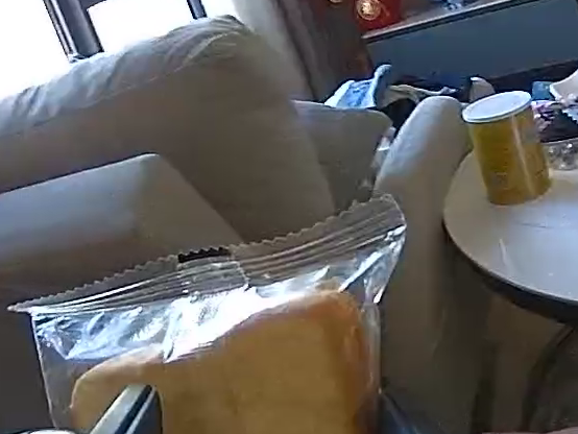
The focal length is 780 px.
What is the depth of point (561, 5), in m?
2.072
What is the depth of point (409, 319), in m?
0.800
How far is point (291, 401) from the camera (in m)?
0.126
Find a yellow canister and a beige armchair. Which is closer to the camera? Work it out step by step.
Yellow canister: at (503, 125), depth ≈ 86.0 cm
Beige armchair: at (172, 144), depth ≈ 58.0 cm
Comparison: 58.0 < 86.0
Closer: beige armchair
